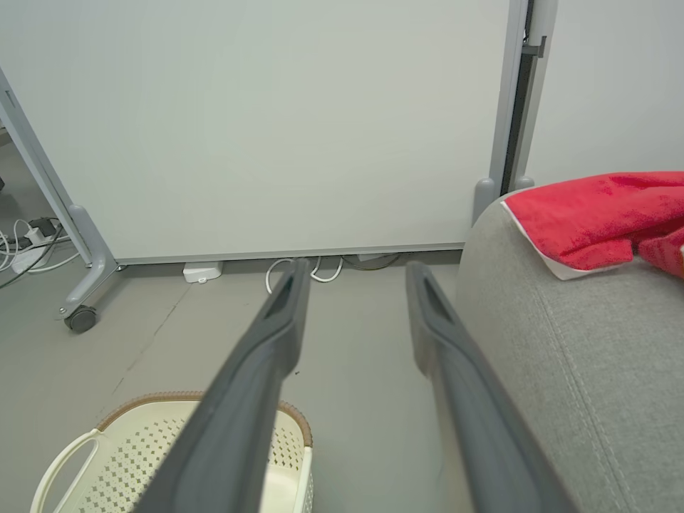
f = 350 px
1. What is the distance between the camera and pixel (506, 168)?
From the viewpoint of this photo, pixel (506, 168) is 707 mm away.
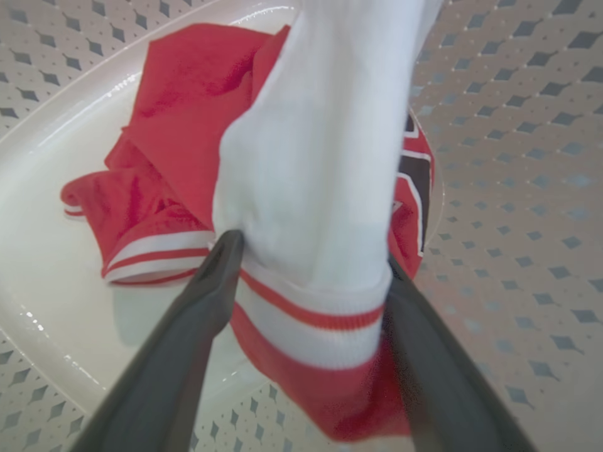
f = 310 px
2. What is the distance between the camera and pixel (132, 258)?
From the viewpoint of this photo, pixel (132, 258) is 130 mm away.
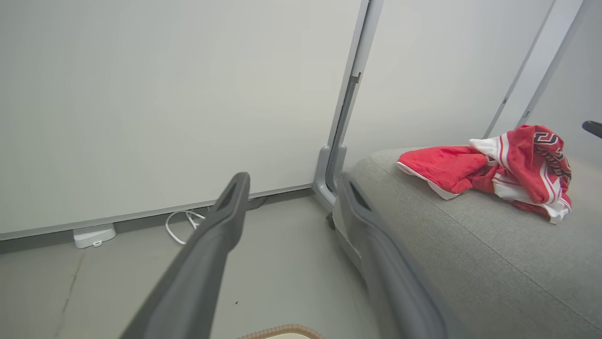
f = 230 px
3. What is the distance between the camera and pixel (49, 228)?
From the viewpoint of this photo, pixel (49, 228) is 531 mm away.
